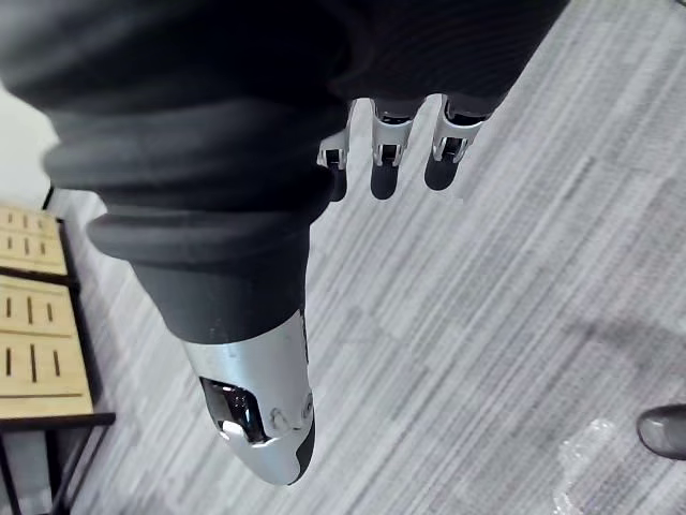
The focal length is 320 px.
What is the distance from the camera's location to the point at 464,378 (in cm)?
58.5

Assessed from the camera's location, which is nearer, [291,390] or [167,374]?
[291,390]

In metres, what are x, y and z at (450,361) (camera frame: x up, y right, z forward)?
(-0.172, 0.216, 0.606)

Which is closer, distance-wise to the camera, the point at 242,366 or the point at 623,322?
the point at 242,366

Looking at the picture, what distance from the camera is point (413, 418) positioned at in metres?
0.62

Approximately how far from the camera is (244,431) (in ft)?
0.26

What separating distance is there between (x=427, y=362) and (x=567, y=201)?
0.38m

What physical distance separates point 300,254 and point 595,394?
59.9 centimetres

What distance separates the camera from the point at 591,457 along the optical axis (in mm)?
465

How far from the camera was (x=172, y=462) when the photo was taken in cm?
100.9

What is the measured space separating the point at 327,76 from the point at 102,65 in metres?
0.03

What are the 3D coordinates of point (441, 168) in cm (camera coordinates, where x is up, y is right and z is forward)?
(5.0, 5.3, 16.3)

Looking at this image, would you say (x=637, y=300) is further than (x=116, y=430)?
No

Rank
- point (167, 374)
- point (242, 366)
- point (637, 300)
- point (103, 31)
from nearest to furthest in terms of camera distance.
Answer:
1. point (103, 31)
2. point (242, 366)
3. point (637, 300)
4. point (167, 374)

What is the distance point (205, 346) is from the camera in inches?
2.83

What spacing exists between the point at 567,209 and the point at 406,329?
35.7 centimetres

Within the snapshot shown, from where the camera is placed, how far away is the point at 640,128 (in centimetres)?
52.9

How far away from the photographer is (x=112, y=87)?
0.04 metres

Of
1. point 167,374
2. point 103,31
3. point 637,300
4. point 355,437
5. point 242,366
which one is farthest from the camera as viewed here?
point 167,374

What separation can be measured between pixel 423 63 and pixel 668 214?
2.105ft

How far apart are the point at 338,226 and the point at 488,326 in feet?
1.50

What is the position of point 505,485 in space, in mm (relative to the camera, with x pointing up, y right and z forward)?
(-344, 270, 513)

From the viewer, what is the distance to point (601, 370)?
0.48 metres
